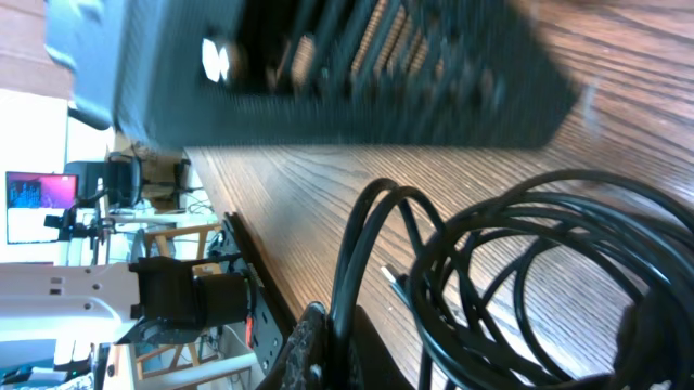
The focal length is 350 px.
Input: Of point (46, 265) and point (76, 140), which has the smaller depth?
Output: That's point (46, 265).
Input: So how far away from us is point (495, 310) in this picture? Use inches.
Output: Approximately 8.8 in.
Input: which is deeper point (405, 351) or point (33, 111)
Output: Point (33, 111) is deeper.
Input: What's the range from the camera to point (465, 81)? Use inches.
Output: About 2.6 in from the camera.
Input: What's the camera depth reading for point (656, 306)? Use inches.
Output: Looks like 5.8 in.
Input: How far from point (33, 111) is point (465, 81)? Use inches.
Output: Estimated: 157.1 in.
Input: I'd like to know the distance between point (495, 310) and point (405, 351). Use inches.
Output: Approximately 3.6 in.
